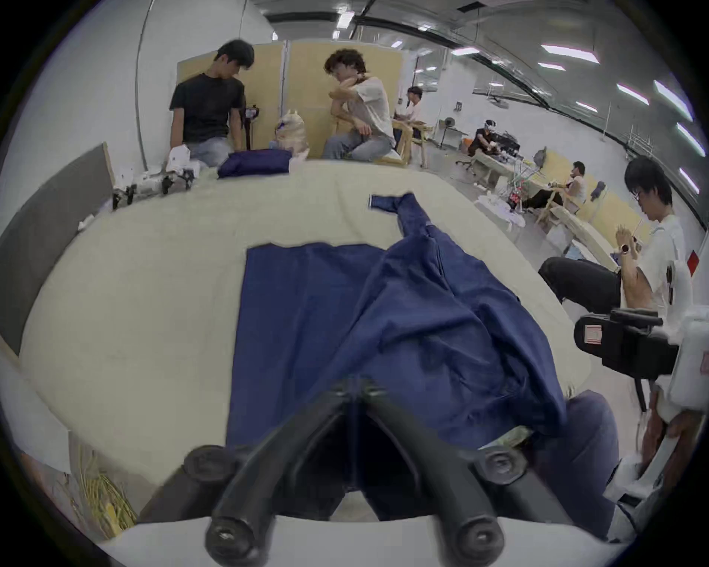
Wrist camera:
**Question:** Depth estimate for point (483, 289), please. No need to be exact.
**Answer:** Along the camera's viewing axis, point (483, 289) is 352 millimeters out.

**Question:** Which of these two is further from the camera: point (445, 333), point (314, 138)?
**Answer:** Depth comparison of point (445, 333) and point (314, 138): the farther is point (314, 138).

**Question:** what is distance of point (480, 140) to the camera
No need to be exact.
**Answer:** Seen from the camera, point (480, 140) lies at a depth of 3234 millimeters.

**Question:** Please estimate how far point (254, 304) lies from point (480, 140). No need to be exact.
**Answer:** A straight line from point (254, 304) to point (480, 140) would be 5035 millimeters long.

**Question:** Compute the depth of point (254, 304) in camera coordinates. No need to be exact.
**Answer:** Point (254, 304) lies at roughly 312 millimeters from the camera.

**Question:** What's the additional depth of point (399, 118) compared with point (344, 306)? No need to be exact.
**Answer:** The range offset of point (399, 118) beyond point (344, 306) is 2194 millimeters.

